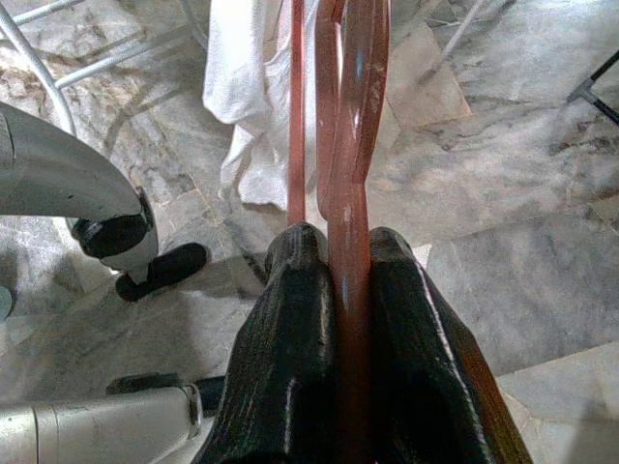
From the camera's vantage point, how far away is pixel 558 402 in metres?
0.739

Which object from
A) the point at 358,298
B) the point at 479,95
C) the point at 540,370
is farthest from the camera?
the point at 479,95

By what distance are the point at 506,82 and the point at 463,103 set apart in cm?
14.0

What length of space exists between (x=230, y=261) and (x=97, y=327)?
0.929 feet

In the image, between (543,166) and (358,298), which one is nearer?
(358,298)

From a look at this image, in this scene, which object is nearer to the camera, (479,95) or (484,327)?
(484,327)

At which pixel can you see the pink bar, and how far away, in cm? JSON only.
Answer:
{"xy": [352, 164], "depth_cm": 7.8}

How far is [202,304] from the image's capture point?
77.0 centimetres

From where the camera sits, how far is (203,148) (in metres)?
0.885

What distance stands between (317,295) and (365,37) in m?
0.052

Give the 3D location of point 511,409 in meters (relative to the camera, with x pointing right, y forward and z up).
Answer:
(0.377, 0.729, -0.339)

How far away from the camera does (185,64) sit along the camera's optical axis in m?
0.962

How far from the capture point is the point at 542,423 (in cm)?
72.6

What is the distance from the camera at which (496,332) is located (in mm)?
776

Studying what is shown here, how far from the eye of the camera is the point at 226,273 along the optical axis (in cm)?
79.1

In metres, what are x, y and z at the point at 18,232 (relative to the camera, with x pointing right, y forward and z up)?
(-0.609, 0.818, -0.009)

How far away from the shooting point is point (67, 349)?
744 millimetres
